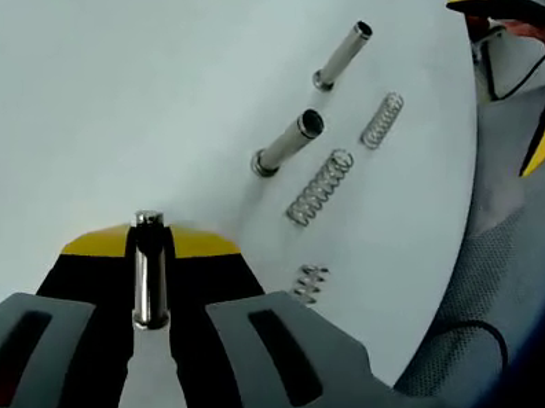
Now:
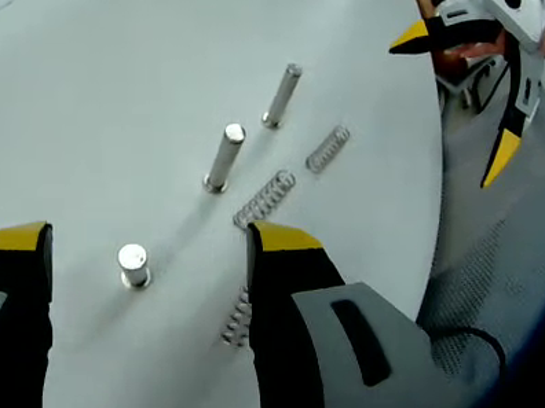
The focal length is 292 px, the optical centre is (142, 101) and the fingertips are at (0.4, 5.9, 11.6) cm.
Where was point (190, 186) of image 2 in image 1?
[238, 167]
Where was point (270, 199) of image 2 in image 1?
[327, 185]
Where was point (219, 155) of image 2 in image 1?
[282, 138]
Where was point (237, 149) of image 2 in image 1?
[308, 139]
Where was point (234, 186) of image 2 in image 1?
[287, 168]
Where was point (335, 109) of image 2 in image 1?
[385, 70]
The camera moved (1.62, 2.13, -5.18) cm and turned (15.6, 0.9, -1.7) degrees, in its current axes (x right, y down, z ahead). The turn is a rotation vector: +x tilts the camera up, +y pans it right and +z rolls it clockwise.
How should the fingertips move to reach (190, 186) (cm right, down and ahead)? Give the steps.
Same point in image 1: (238, 167)
Lens distortion: small
Corrected for the turn = (238, 167) rotated by (-15.6, -0.9, 1.7) degrees = (240, 261)
Shift in y = 261 − 186 = 75 px
Pixels from centre = 261 − 101 = 160 px
Depth = (focal length × move down − pixels from centre × move ahead) / shift = (292 × 2.13 − 160 × (-5.18)) / 75 = (621.96 − (-828.8)) / 75 = 1450.76 / 75 = 19.3 cm
Right of the camera ≈ 3.3 cm
Down from the camera ≈ 5.8 cm
Offset = (right, down, depth) − fingertips = (3.3, 5.8, 19.3) − (0.4, 5.9, 11.6) = (2.9, -0.1, 7.7) cm
If I closed now, would that point be between the fingertips? no
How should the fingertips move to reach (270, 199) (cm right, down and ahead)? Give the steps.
Same point in image 1: (327, 185)
Lens distortion: large, but it has little effect on this depth
Corrected for the turn = (327, 185) rotated by (-15.6, -0.9, 1.7) degrees = (340, 286)
Shift in y = 286 − 199 = 87 px
Pixels from centre = 286 − 101 = 185 px
Depth = (focal length × move down − pixels from centre × move ahead) / shift = (292 × 2.13 − 185 × (-5.18)) / 87 = (621.96 − (-958.3)) / 87 = 1580.26 / 87 = 18.2 cm
Right of the camera ≈ 9.0 cm
Down from the camera ≈ 6.9 cm
Offset = (right, down, depth) − fingertips = (9.0, 6.9, 18.2) − (0.4, 5.9, 11.6) = (8.6, 1.0, 6.6) cm
If I closed now, would that point be between the fingertips? no
